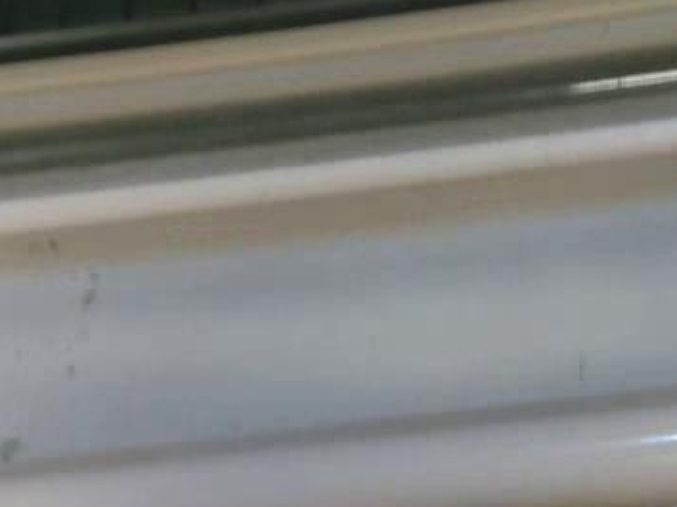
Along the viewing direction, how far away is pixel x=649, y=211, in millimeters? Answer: 413 mm
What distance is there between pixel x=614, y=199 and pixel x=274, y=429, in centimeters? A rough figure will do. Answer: 15 cm
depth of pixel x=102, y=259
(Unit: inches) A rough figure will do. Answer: 17 in
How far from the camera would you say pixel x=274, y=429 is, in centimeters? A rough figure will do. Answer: 38 cm
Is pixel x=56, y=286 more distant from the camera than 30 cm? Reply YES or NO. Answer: YES
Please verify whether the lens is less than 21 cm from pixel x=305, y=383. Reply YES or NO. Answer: NO
